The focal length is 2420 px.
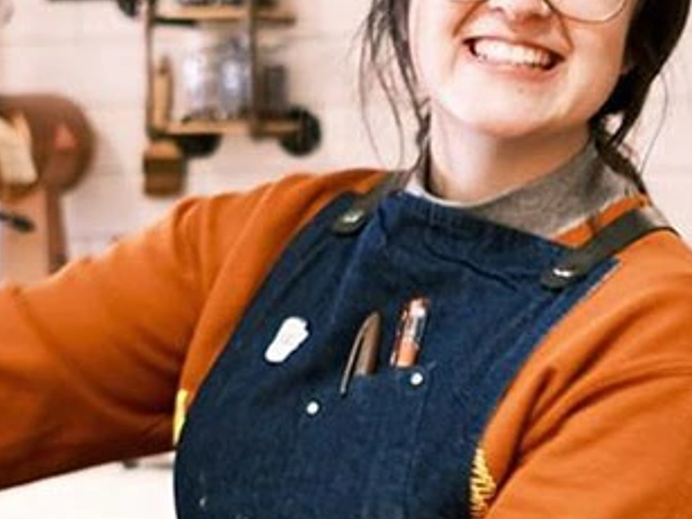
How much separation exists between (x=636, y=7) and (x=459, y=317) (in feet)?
0.84

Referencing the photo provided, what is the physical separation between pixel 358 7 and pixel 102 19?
0.45 m

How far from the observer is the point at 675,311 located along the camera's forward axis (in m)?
1.60

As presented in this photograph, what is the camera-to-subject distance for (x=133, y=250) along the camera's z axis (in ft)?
6.27

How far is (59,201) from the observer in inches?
157

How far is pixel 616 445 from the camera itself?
5.05ft

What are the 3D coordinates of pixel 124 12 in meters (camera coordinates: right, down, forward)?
(-0.35, -0.39, 3.94)

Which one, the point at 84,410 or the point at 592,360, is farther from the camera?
the point at 84,410

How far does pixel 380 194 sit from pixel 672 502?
0.44 meters

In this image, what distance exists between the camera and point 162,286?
189cm

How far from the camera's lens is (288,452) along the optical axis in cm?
175

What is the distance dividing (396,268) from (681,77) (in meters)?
1.92

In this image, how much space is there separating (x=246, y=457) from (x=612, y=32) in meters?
0.40

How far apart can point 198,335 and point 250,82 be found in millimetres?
1952

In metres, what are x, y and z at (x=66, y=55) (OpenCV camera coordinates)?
(-0.45, -0.33, 4.05)

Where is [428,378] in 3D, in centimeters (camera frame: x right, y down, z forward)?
(6, 8, 171)

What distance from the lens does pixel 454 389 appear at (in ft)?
5.52

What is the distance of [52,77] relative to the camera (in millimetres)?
4065

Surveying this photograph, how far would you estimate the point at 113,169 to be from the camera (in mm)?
4024
